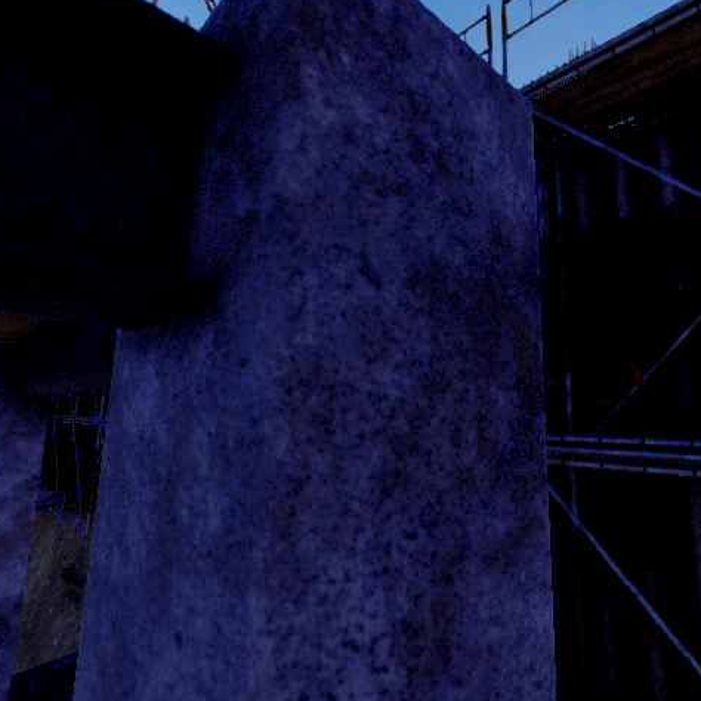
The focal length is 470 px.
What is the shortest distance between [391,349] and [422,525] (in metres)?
0.24

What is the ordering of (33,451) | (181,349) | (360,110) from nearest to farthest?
(360,110), (181,349), (33,451)

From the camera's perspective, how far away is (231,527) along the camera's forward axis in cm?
53

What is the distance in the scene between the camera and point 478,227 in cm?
81

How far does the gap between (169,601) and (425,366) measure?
0.46m

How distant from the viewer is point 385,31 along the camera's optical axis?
2.27 feet

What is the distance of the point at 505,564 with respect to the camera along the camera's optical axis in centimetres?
76

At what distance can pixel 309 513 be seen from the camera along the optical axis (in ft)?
1.73

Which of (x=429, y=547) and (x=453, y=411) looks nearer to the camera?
(x=429, y=547)

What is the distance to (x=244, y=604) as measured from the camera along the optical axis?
0.49m

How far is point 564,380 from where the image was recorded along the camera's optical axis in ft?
20.5

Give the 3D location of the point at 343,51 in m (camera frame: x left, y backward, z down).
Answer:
(0.01, -0.63, -0.41)

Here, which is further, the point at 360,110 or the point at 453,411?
the point at 453,411

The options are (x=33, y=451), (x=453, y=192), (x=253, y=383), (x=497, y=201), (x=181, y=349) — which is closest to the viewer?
(x=253, y=383)

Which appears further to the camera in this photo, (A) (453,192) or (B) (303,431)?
(A) (453,192)

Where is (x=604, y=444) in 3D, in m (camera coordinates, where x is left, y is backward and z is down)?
(-2.34, -4.35, 0.86)

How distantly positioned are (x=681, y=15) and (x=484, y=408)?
17.5 ft

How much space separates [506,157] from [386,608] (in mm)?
796

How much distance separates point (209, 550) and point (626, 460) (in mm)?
6007

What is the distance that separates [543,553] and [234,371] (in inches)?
25.4

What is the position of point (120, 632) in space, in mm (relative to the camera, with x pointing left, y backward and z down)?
(351, -744, 430)

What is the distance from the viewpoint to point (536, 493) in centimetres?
85

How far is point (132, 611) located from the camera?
719mm
